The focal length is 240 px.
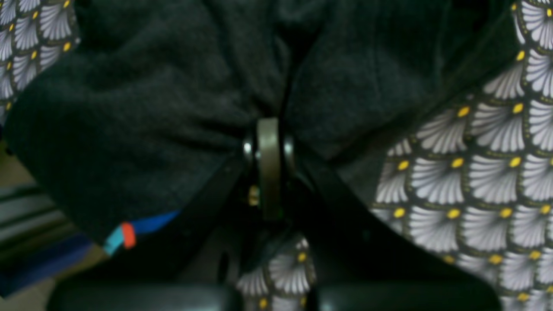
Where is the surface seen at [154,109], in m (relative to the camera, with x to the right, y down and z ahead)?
(-0.055, -0.021, 0.105)

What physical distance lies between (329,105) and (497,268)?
0.136 m

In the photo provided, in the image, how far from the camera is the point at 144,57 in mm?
107

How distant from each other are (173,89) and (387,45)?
9.8 cm

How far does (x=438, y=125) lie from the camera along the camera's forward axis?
0.123 m

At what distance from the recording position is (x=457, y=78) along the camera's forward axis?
0.367 ft

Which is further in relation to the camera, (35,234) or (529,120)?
(35,234)

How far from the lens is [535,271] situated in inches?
5.16

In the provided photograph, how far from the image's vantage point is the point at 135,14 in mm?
107

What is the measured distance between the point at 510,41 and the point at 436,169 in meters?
0.069

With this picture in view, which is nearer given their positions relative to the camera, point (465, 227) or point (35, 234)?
point (465, 227)

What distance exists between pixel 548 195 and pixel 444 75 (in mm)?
91

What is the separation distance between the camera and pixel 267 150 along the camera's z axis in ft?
0.309

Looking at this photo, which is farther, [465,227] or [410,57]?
[465,227]

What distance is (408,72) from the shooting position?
106 mm

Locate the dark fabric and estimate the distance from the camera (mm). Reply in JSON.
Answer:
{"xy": [142, 107], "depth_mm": 105}

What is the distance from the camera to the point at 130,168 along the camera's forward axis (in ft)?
0.362

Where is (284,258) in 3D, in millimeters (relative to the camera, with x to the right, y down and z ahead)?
(4, 61, 141)
